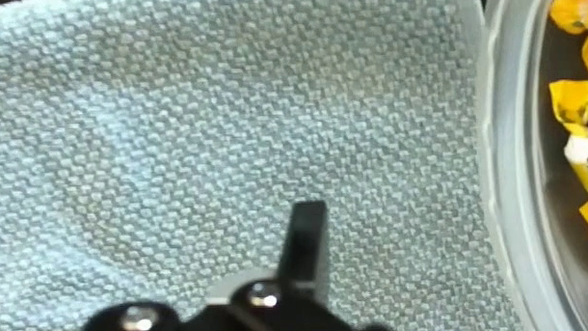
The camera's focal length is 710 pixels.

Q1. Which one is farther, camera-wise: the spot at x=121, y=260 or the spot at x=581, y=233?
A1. The spot at x=121, y=260

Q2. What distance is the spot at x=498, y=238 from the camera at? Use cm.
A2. About 24.2 cm

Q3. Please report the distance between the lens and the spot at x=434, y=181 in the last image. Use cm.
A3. About 24.9 cm

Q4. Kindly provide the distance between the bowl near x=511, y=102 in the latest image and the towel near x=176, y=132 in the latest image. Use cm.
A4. About 11.7 cm

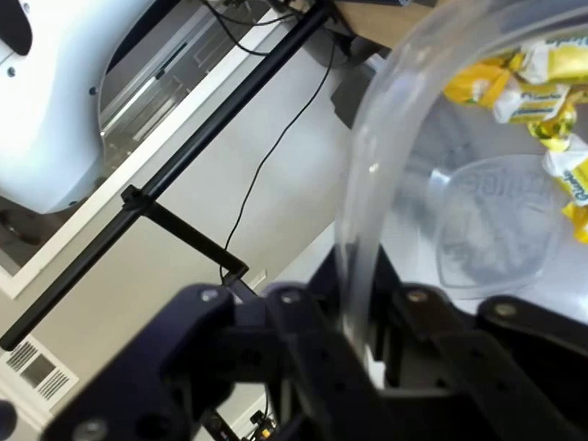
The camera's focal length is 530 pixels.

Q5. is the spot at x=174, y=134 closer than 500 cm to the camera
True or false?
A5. True

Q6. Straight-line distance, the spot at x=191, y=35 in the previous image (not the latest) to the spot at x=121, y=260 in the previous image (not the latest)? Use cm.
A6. About 9.3 cm

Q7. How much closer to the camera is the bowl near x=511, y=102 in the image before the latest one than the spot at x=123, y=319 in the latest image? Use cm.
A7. 205.8 cm

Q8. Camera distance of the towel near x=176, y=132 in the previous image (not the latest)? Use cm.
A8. About 25.8 cm

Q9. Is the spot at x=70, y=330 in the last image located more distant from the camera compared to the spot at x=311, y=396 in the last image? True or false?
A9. True

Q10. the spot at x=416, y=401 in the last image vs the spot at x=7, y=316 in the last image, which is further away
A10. The spot at x=7, y=316 in the last image

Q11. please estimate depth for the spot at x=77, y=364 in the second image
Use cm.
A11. About 232.3 cm

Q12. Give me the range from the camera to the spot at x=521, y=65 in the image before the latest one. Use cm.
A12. About 21.9 cm

